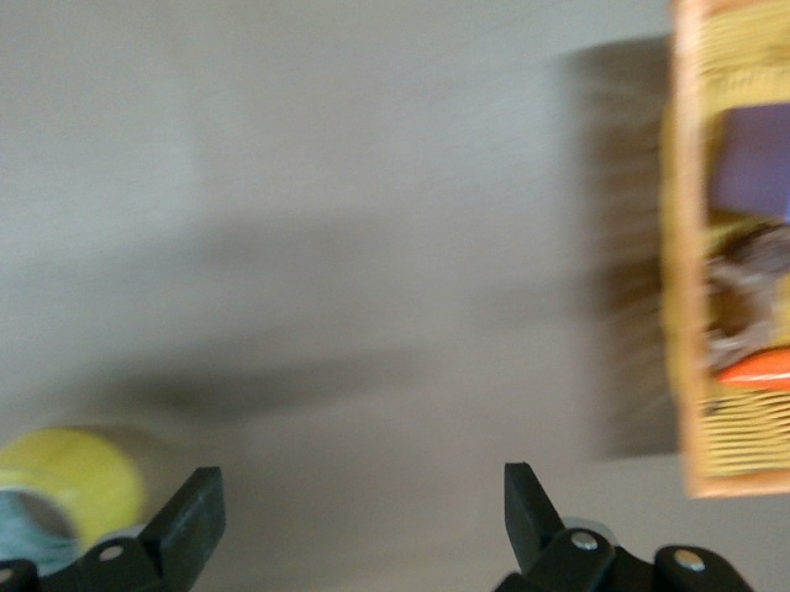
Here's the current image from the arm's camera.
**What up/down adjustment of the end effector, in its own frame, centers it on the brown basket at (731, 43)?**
0.183 m up.

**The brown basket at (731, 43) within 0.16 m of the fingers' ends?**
No.

